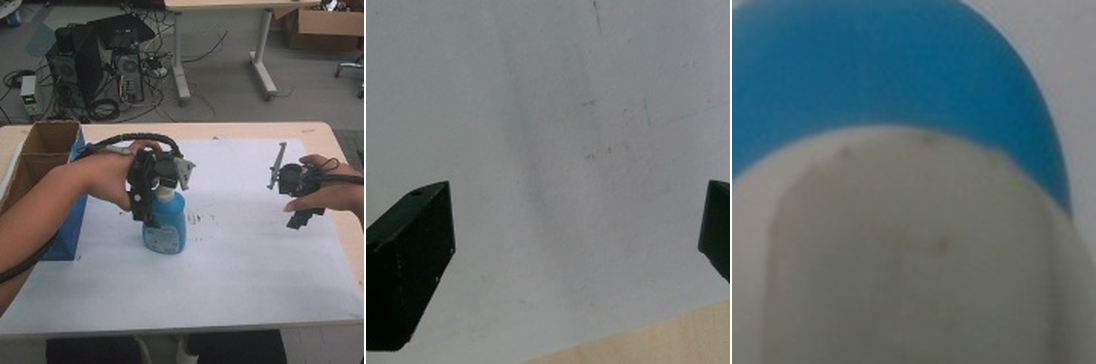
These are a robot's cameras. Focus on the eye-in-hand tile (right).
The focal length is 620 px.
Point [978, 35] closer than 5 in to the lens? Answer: Nope
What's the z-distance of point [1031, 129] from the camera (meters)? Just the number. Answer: 0.237
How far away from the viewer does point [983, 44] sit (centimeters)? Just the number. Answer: 23.2
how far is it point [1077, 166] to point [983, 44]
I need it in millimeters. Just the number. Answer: 57
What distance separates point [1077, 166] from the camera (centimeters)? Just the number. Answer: 24.4
